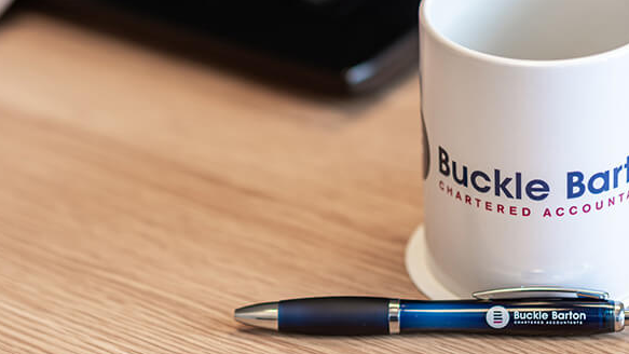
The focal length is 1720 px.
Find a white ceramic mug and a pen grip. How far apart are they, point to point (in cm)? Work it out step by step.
White ceramic mug: at (542, 127), depth ≈ 55.2 cm
Pen grip: at (334, 315), depth ≈ 59.6 cm
Offset in the image plane ≈ 9.4 cm
Depth offset = 59.6 - 55.2 = 4.4 cm
Straight-line distance = √(offset in the image plane² + depth offset²) = √(9.4² + 4.4²) = 10.4 cm
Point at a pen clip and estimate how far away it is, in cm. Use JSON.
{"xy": [539, 294], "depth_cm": 58.5}
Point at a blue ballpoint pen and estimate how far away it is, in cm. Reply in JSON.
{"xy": [452, 315], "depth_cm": 58.8}
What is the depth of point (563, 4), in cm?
60.3
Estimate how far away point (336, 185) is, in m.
0.685
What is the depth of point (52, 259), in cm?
64.9
